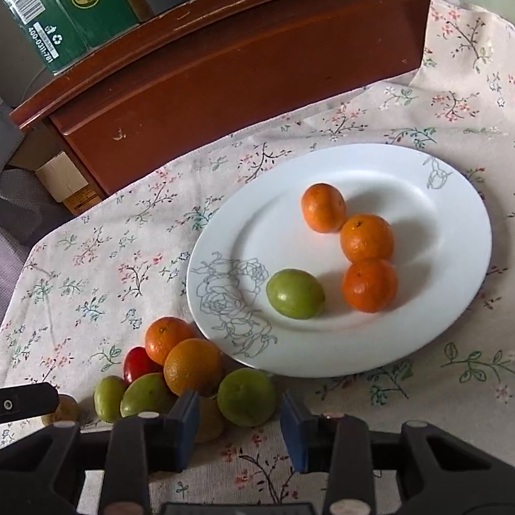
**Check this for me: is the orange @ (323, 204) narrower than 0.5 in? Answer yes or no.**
no

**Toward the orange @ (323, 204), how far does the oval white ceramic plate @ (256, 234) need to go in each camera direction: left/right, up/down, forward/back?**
right: 1.6 in, then up: 0.5 in, then back: 1.8 in

